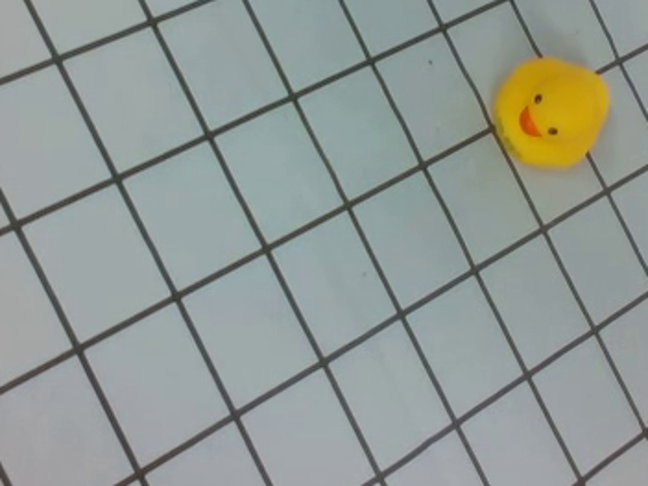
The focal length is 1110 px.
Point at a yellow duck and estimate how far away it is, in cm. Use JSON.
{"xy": [554, 102], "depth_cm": 44.9}
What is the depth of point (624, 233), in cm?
49.9
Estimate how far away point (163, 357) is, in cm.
40.0
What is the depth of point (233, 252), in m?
0.419
